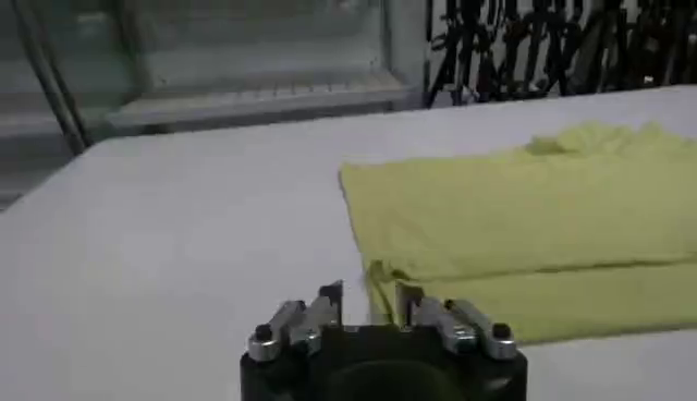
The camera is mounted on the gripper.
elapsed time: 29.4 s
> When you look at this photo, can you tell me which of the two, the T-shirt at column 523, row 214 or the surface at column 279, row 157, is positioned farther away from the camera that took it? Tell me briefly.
The farther one is the surface at column 279, row 157.
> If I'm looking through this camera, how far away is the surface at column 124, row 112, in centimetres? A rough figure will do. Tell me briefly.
I'd estimate 106 centimeters.
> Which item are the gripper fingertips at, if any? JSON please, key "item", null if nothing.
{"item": "folded cloth or garment, at its near left corner"}
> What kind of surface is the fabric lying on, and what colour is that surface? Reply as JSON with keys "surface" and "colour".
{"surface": "table", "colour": "white"}
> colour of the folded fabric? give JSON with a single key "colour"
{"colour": "yellow-green"}
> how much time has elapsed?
29.4 s have elapsed.
